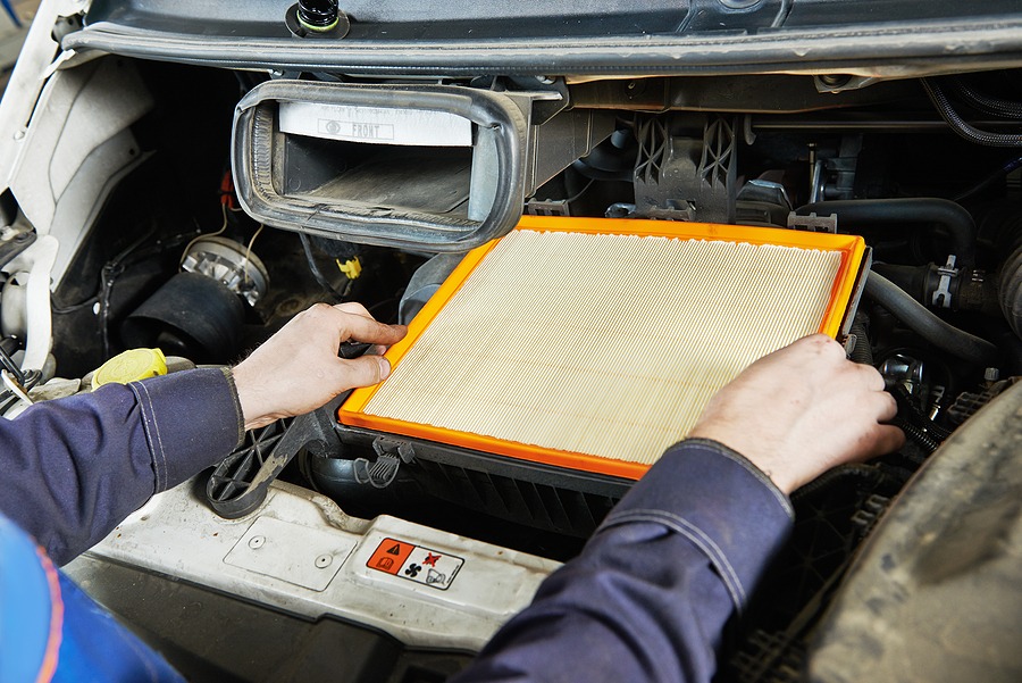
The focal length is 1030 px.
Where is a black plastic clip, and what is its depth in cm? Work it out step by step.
Location: (384, 463)
Edge pixels: (358, 482), (410, 443)
Size in the image = sqrt((410 - 358)**2 + (482 - 443)**2) = 65 px
Actual size ~ 5.1 cm
Depth = focal length * actual size / size in the image = 1030 * 5.1 / 65 = 80.8 cm
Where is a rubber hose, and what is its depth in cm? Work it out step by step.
Location: (906, 215)
Edge pixels: (799, 208), (974, 231)
Size in the image = sqrt((974 - 799)**2 + (231 - 208)**2) = 177 px
Actual size ~ 15.4 cm
Depth = focal length * actual size / size in the image = 1030 * 15.4 / 177 = 89.6 cm
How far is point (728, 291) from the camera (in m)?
0.83
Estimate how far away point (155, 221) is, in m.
1.19
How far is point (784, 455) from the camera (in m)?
0.63
